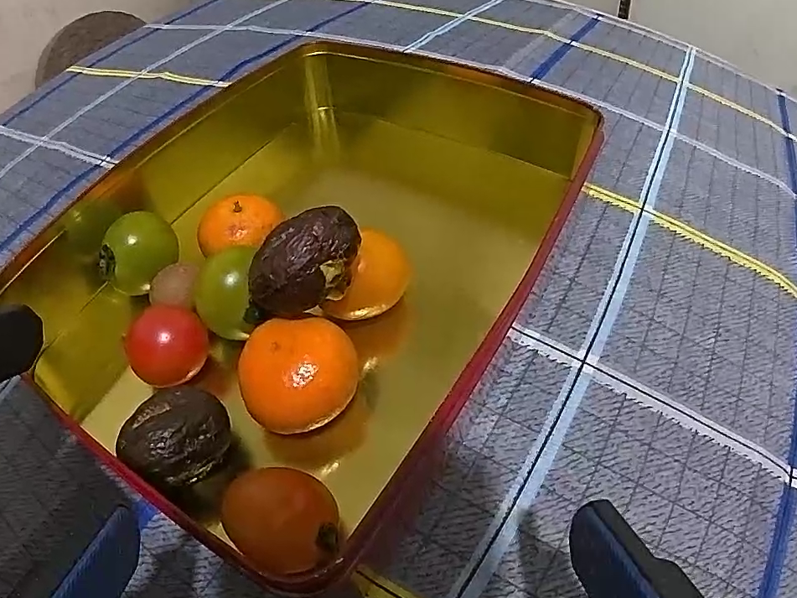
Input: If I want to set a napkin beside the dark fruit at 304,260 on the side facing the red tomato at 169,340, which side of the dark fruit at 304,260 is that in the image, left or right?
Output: left
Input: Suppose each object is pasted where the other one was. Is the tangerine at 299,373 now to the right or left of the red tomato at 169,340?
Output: left
